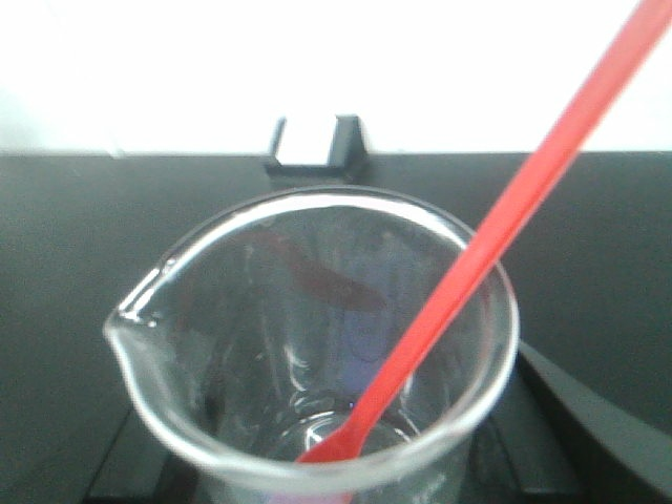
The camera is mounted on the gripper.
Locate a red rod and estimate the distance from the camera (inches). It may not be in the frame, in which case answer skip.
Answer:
column 494, row 230, 3.3 inches
